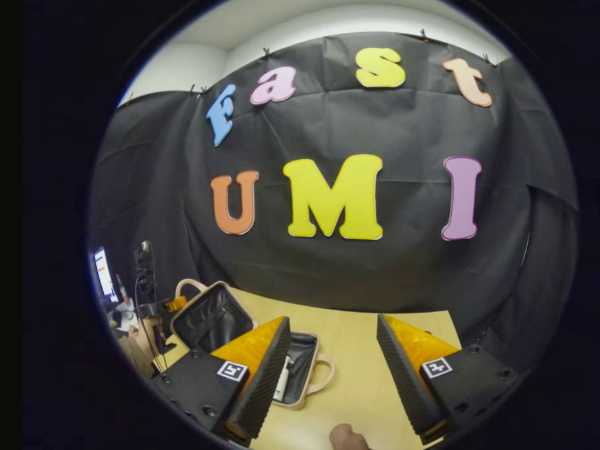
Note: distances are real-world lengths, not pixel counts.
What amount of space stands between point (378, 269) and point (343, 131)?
1.899 ft

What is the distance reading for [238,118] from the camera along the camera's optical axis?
0.894m

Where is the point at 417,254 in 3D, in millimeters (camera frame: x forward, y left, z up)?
(648, -408, -112)

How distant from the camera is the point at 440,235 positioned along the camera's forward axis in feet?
1.980

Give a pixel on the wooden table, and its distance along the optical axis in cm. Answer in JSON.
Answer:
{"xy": [357, 380], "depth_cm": 44.3}

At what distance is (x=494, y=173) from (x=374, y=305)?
75.7 centimetres

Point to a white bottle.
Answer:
[282, 380]

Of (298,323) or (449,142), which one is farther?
(298,323)

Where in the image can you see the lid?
[211,316]

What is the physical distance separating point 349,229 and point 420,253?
27.3 centimetres

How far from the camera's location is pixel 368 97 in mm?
609

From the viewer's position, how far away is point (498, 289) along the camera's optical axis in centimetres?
53.4

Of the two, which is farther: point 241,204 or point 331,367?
point 241,204

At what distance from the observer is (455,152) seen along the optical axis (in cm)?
52.5

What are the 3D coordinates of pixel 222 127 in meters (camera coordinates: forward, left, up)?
(0.943, 0.415, 0.577)

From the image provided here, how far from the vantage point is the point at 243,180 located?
3.035 feet

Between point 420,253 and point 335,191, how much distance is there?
0.390m

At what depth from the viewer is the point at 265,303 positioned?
38.10 inches

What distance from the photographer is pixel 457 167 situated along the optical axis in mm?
533

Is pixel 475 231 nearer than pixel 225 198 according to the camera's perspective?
Yes
